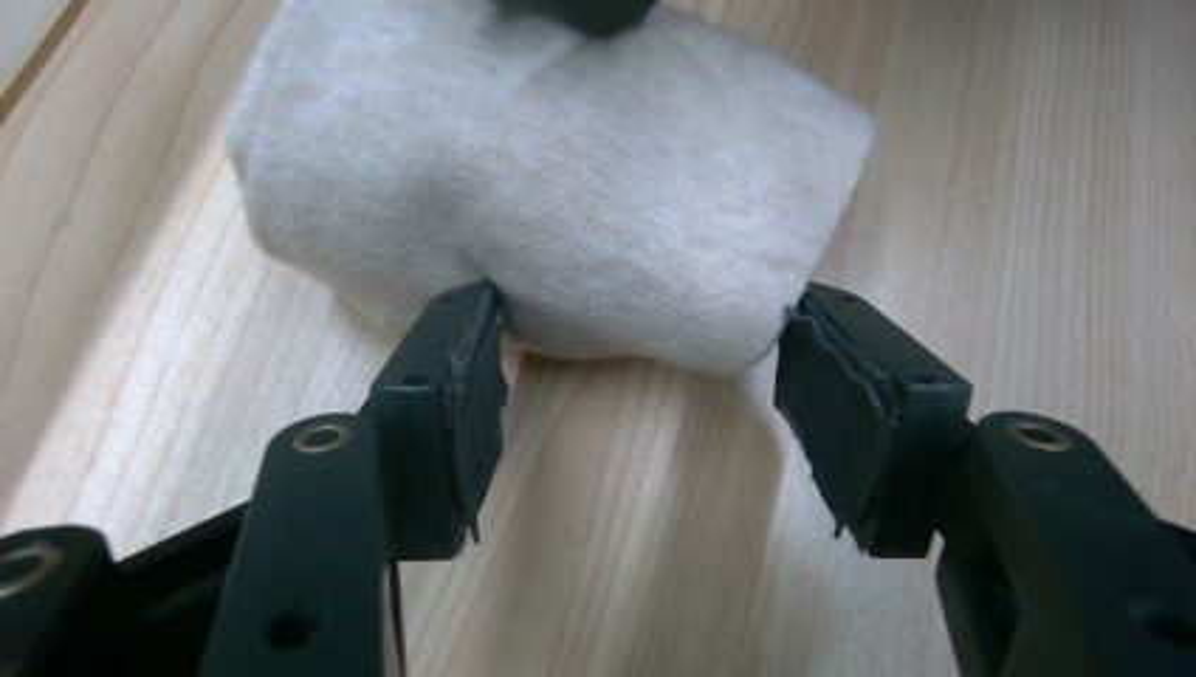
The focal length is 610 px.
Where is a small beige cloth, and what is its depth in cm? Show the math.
Position in the image: (472, 145)
Edge pixels: (239, 107), (833, 226)
Span in the image = sqrt((833 - 239)^2 + (226 - 107)^2) = 606 px
Actual span: about 8.6 cm
Distance = focal length * actual span / span in the image = 610 * 8.6 / 606 = 8.7 cm
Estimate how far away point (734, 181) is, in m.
0.09
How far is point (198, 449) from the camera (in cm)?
10.8
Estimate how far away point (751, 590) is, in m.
0.10
